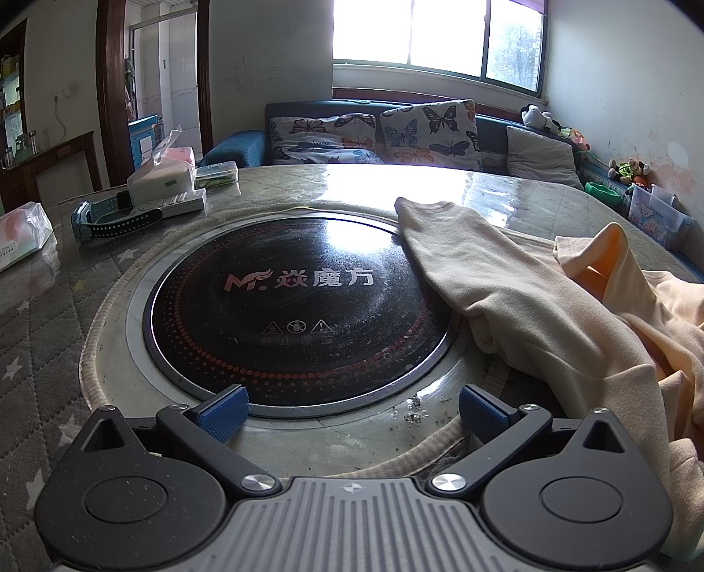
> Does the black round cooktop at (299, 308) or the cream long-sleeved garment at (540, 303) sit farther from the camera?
The black round cooktop, it's more distant.
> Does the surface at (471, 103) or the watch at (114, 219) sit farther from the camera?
The surface at (471, 103), it's more distant.
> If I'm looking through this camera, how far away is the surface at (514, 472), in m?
0.061 m or so.
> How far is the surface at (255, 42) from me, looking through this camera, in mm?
1422 mm.
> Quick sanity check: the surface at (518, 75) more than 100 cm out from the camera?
Yes.
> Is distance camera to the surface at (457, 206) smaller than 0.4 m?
Yes.
